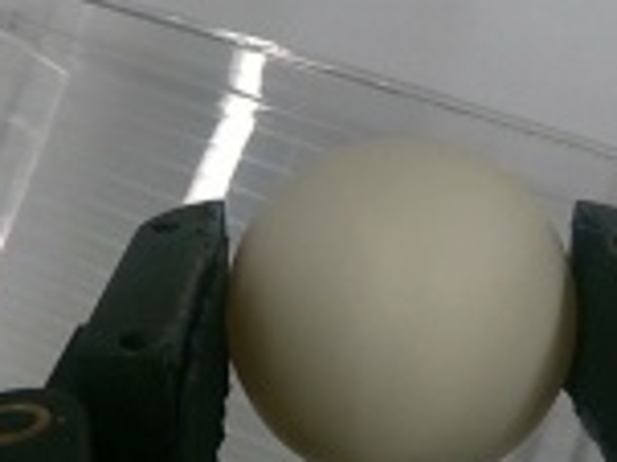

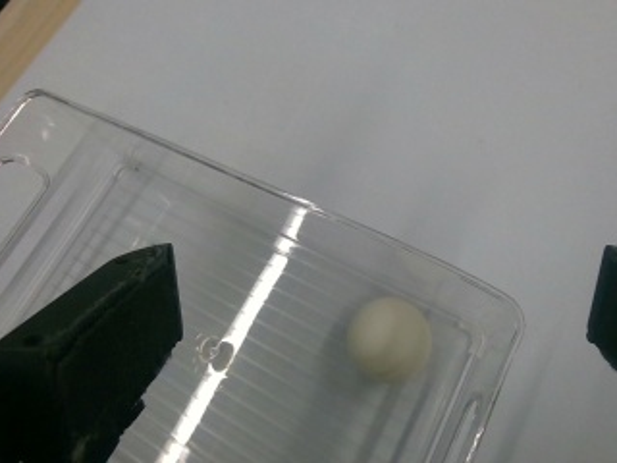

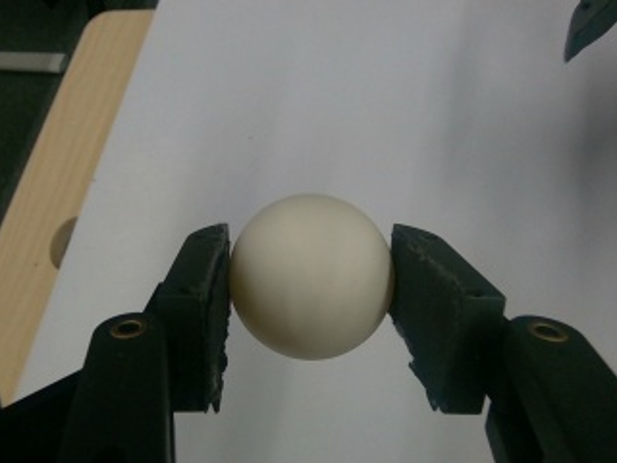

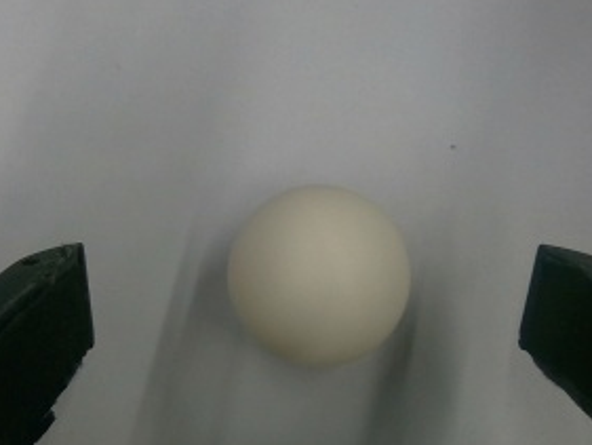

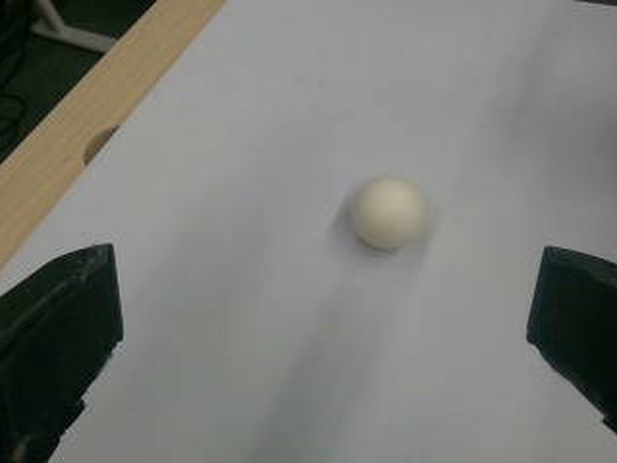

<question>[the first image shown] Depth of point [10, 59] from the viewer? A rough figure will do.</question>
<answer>0.31 metres</answer>
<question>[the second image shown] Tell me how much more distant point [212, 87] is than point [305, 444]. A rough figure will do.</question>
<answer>0.08 metres</answer>
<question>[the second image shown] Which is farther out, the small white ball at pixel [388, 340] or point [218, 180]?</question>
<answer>point [218, 180]</answer>
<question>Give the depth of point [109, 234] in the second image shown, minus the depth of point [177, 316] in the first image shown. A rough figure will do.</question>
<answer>0.21 metres</answer>
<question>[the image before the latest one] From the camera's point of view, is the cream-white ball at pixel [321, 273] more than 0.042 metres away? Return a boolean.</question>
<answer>true</answer>
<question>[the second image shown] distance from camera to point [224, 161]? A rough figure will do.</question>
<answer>0.28 metres</answer>
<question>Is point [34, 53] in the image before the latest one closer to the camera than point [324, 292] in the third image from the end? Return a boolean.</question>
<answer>false</answer>
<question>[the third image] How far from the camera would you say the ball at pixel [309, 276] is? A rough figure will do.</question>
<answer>0.08 metres</answer>
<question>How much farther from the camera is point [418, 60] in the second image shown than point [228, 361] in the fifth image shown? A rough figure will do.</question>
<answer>0.05 metres</answer>
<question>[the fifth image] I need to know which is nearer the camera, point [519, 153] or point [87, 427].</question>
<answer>point [87, 427]</answer>
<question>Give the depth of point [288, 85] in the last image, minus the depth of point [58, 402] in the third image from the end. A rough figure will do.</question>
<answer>0.26 metres</answer>
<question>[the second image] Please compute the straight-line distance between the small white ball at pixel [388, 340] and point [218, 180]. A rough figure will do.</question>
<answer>0.15 metres</answer>
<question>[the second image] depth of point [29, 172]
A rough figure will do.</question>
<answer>0.31 metres</answer>
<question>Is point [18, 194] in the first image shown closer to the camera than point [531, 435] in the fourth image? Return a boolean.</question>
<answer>false</answer>
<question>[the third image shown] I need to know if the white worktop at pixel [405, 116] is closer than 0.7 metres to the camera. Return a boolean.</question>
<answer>true</answer>
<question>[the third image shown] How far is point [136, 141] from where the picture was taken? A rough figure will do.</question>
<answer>0.33 metres</answer>
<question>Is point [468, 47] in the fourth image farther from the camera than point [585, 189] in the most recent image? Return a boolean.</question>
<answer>false</answer>
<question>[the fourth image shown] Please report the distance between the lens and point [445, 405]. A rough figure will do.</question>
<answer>0.12 metres</answer>
